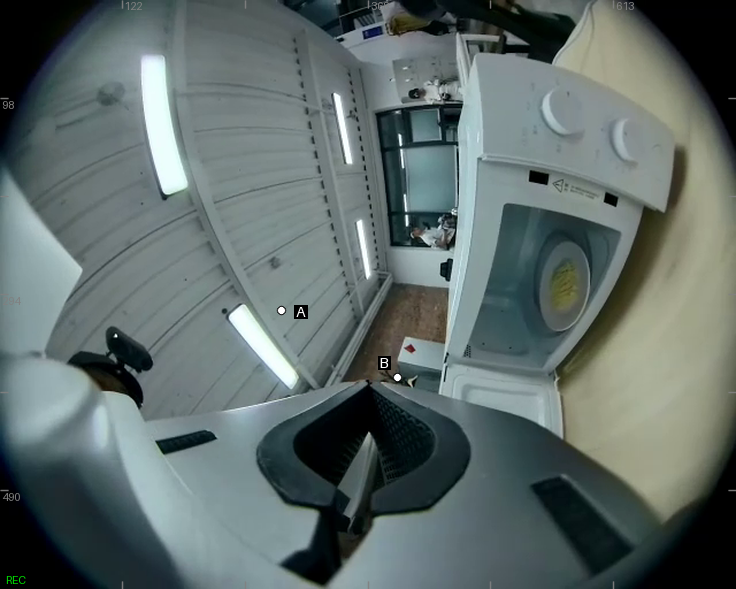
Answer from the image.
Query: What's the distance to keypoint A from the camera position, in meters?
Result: Relative to the camera, keypoint A sits at a depth of 2.11 m.
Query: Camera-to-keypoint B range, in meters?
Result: The camera's distance to keypoint B comes out to 2.89 m.
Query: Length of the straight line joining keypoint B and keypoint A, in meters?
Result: In the real scene, keypoint B and keypoint A are separated by 2.22 m, point to point.
